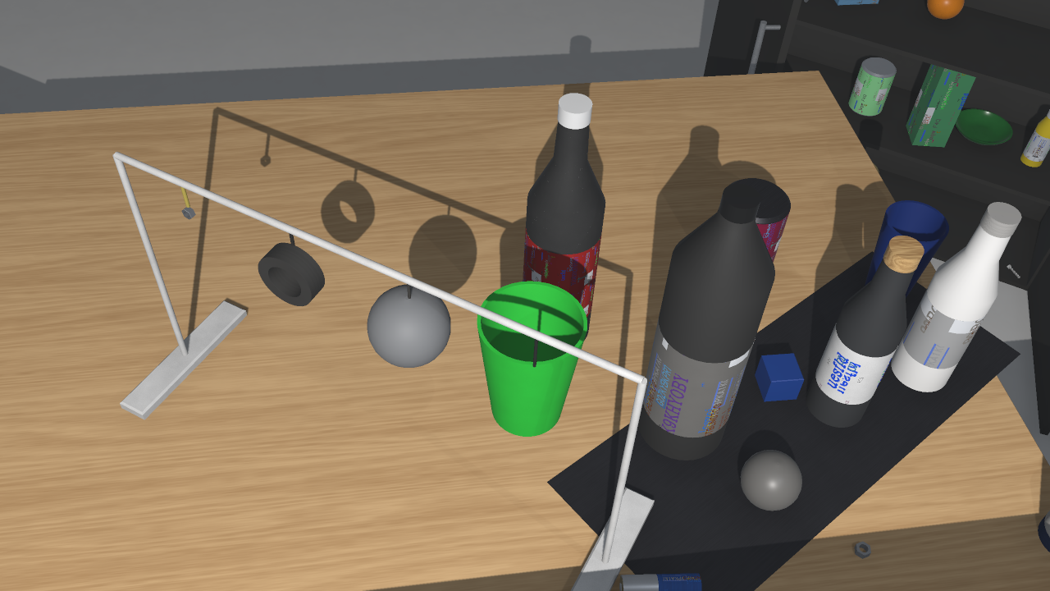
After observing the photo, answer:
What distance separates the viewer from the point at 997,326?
2.101m

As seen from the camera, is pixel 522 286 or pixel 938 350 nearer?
pixel 522 286

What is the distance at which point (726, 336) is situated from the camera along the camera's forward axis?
83.2 centimetres

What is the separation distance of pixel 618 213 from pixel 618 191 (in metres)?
0.041

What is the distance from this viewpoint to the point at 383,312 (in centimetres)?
75.7

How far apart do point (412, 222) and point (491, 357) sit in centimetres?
46.8

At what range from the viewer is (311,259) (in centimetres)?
78.6

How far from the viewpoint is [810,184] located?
126.5 cm

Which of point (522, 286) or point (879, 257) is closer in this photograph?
point (522, 286)

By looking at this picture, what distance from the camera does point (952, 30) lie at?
2.006 metres

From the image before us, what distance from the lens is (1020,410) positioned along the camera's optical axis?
1.951 meters

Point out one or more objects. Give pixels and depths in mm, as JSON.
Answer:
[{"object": "ball", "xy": [408, 327], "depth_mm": 750}, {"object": "cup", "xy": [520, 382], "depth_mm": 761}]

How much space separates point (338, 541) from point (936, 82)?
1.644 m

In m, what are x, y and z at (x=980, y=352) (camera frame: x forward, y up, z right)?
(1.083, -0.063, 0.504)

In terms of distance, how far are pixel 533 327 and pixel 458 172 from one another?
475 mm

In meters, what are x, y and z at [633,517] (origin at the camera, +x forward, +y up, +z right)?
(0.914, -0.207, 0.101)

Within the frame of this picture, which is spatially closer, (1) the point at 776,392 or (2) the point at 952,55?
(1) the point at 776,392

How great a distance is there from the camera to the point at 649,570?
2.925 ft
